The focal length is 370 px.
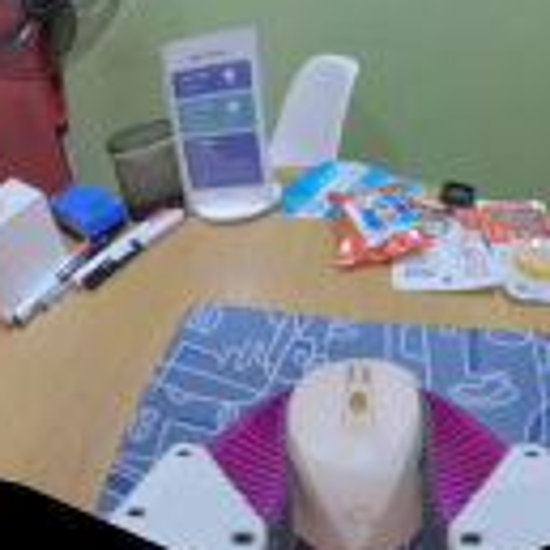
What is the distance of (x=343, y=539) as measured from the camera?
4.50 inches

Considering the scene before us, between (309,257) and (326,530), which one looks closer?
(326,530)

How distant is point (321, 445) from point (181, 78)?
35.4 cm

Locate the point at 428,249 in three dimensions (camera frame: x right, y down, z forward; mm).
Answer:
(144, -24, 332)

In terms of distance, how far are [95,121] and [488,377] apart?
1.512 m

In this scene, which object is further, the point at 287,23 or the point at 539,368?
the point at 287,23

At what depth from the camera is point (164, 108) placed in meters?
1.179

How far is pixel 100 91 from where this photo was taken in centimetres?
117.3

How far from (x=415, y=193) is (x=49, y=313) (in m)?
0.435

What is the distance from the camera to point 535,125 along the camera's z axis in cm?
90.9

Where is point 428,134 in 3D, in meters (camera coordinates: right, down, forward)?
(0.468, -0.445, 1.041)

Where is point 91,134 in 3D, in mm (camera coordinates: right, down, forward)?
(-776, -540, 1302)

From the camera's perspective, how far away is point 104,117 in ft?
4.074

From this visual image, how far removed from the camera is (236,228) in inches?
15.87

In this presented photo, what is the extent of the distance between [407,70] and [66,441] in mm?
1142

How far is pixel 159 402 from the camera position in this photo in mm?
242

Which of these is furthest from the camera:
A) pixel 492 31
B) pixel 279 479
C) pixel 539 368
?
pixel 492 31

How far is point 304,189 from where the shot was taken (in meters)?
0.445

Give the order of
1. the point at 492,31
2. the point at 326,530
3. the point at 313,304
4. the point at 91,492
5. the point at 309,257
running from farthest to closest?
the point at 492,31, the point at 309,257, the point at 313,304, the point at 91,492, the point at 326,530

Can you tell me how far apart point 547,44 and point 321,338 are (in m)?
1.141

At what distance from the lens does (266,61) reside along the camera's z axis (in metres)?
1.010

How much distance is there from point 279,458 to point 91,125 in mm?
1532
